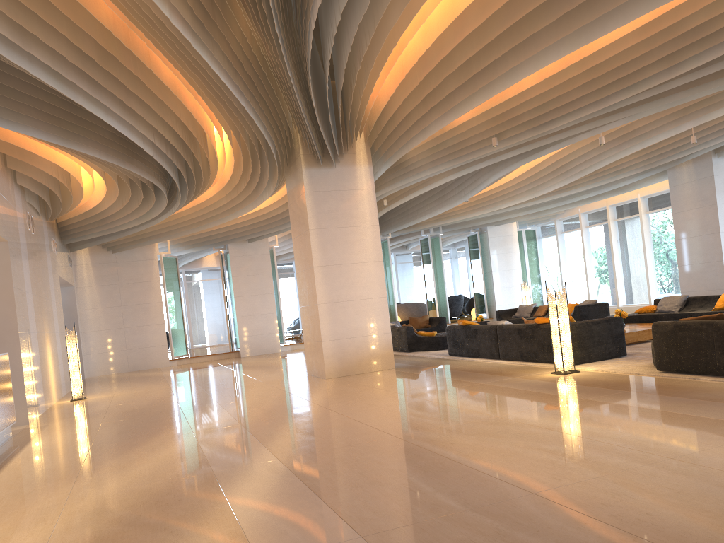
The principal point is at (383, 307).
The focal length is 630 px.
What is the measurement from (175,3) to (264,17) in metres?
0.96

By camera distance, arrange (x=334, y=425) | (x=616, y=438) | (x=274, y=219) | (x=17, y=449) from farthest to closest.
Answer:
(x=274, y=219), (x=17, y=449), (x=334, y=425), (x=616, y=438)

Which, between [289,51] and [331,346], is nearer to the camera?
[289,51]

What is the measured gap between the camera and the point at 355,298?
419 inches

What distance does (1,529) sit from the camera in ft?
12.7

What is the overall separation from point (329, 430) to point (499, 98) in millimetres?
5959

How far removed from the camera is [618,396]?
235 inches

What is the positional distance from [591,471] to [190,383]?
33.1ft

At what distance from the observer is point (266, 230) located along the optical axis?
17.9 m

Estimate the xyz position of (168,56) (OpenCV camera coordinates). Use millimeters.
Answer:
(-2265, -2648, 6602)

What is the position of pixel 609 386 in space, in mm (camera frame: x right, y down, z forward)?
(2377, 827, 6591)

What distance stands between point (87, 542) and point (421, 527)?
73.0 inches

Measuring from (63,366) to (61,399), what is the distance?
1.38 metres

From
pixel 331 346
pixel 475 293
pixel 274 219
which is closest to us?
pixel 331 346

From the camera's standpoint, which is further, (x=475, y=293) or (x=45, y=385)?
(x=475, y=293)

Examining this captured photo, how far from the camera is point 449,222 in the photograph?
20.0m

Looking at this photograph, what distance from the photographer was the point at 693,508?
2.96 metres

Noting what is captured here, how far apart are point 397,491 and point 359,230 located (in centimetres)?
740

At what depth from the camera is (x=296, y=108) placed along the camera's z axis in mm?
7832

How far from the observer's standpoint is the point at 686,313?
11.9 meters

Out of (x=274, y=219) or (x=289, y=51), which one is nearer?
(x=289, y=51)

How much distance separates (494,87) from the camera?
25.0ft

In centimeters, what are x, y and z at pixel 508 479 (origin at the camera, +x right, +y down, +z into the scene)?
(75, 102, 374)
